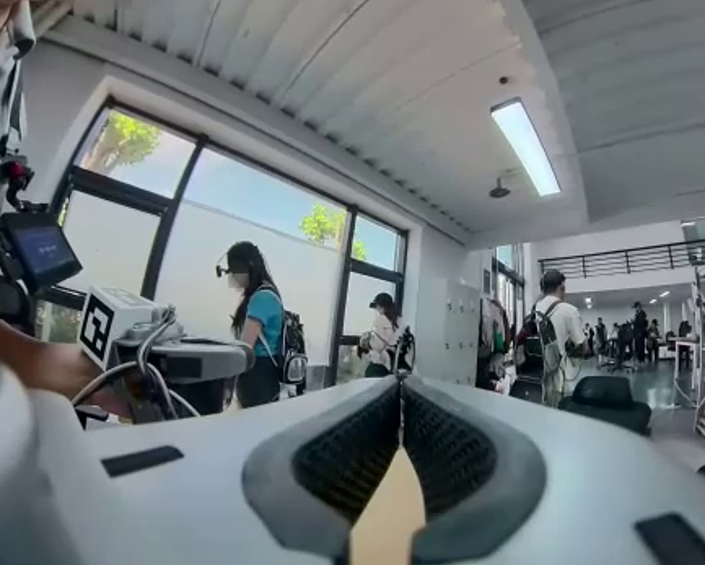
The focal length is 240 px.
> What is the depth value of the point at (489, 324)?
roughly 349 cm
> Check if the point at (469, 33) is closer to camera than the point at (391, 80). Write 1 for yes and 0 for no.
1
> What distance is the point at (321, 54) from the camera at?
roughly 125 cm
